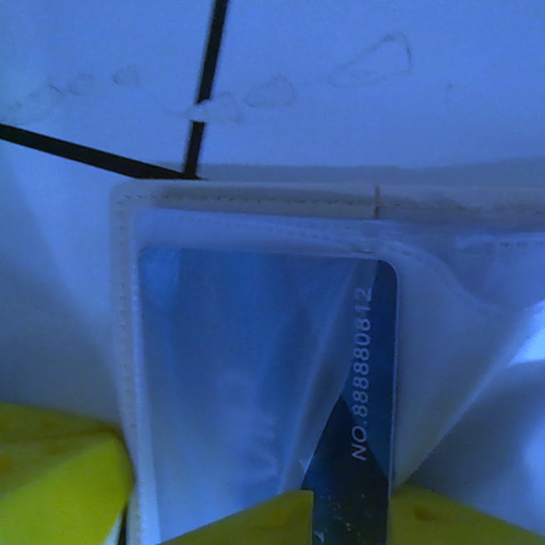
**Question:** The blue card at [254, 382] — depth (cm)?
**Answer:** roughly 10.4 centimeters

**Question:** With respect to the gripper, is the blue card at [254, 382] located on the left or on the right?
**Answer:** left

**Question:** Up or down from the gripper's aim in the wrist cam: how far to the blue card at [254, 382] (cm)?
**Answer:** up: 1.5 centimeters

